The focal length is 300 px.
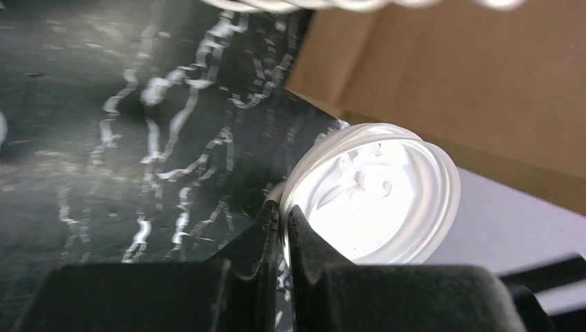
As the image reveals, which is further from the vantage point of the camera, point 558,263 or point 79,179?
point 558,263

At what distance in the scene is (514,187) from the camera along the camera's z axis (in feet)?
0.84

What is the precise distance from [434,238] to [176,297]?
159 mm

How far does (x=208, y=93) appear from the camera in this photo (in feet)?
0.78

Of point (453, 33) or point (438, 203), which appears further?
point (453, 33)

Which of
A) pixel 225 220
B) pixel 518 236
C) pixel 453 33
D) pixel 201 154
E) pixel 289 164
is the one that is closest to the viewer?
pixel 453 33

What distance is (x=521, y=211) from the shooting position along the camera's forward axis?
0.70m

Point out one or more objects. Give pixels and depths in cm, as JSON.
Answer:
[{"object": "white lid", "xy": [374, 194], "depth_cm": 14.8}]

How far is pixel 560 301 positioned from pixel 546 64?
0.69 meters

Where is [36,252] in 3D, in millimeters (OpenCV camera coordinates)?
(-156, 52, 184)

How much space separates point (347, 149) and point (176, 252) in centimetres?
20.1

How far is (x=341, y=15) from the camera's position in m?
0.27

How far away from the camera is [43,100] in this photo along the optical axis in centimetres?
16.3

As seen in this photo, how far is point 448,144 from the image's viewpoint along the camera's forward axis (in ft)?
0.69

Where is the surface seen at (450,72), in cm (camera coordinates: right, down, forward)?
(11.3, -6.7, 20.6)

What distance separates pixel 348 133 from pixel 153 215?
17.8 cm

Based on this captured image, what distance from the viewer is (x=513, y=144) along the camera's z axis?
0.18m

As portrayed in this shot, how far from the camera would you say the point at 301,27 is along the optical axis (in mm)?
290
